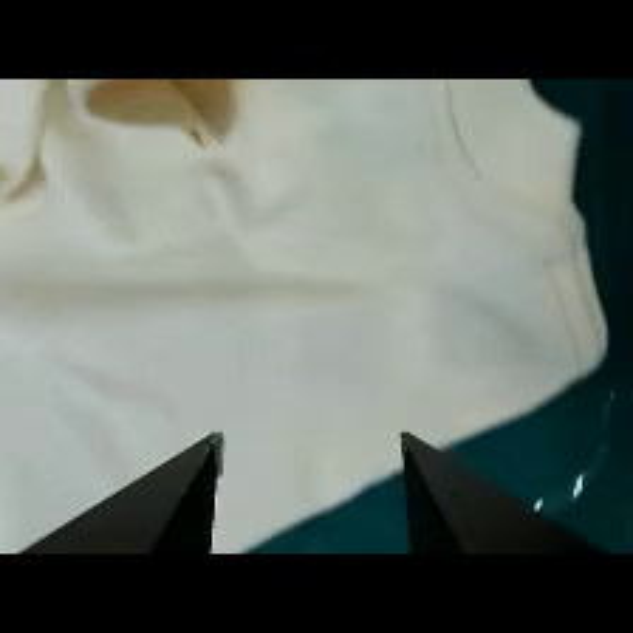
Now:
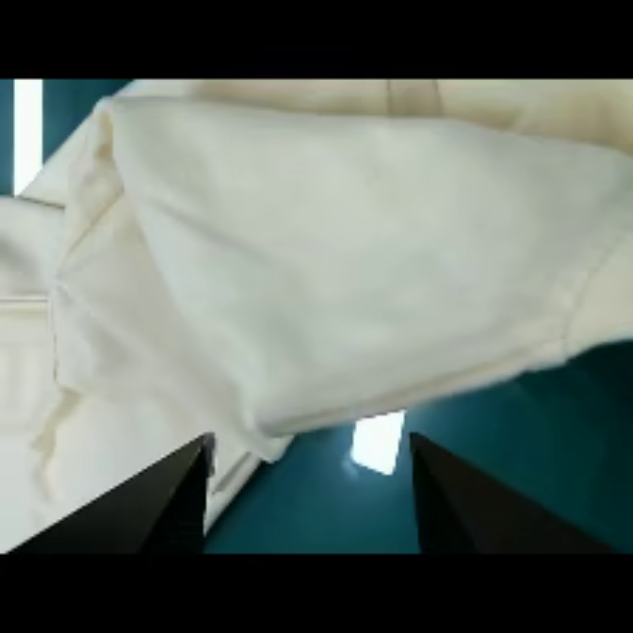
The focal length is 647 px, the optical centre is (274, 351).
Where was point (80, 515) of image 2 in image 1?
on the gripper
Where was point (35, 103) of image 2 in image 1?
out of view
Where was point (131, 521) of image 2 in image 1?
on the gripper
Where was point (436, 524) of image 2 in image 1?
on the gripper
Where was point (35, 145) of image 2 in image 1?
out of view
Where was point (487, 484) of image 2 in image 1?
on the gripper
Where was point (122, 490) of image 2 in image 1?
on the gripper
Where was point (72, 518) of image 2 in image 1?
on the gripper
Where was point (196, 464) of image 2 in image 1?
on the gripper
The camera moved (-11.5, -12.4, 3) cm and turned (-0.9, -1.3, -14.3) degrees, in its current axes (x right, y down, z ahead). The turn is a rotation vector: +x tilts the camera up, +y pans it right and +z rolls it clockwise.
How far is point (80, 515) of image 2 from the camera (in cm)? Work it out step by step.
In image 1: it moves with the camera, so can't triangulate
Depth ≈ 11.7 cm
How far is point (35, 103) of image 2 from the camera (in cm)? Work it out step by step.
In image 1: out of view, so can't triangulate
Depth ≈ 28.3 cm
